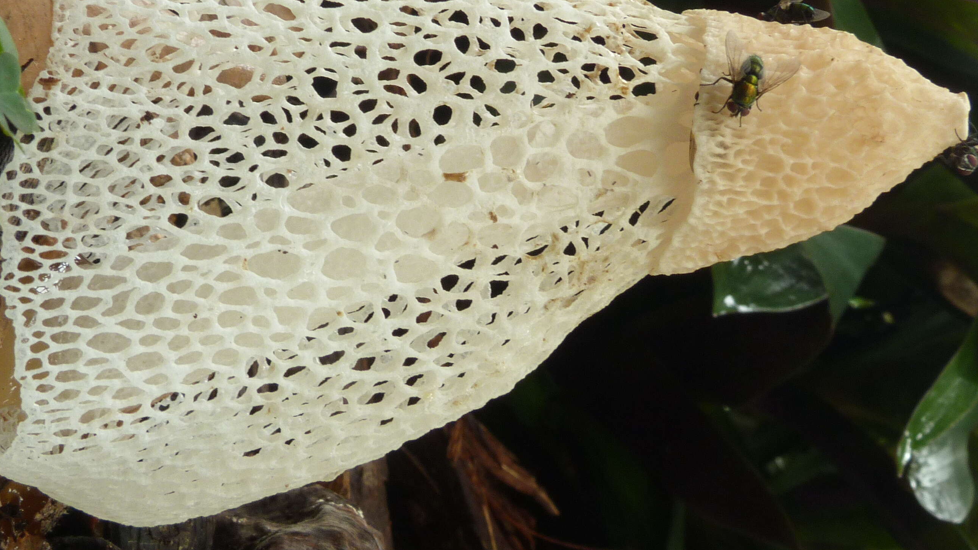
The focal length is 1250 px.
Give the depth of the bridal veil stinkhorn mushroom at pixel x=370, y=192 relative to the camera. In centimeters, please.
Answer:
~16.7 centimeters.
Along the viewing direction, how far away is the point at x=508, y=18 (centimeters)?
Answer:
~16.8 centimeters.
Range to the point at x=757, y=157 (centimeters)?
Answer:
~16.8 centimeters.
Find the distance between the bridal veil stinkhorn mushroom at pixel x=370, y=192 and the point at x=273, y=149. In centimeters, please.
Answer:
~1.6 centimeters.
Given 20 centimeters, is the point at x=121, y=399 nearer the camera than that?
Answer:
Yes.
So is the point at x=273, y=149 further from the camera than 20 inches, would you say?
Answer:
No.
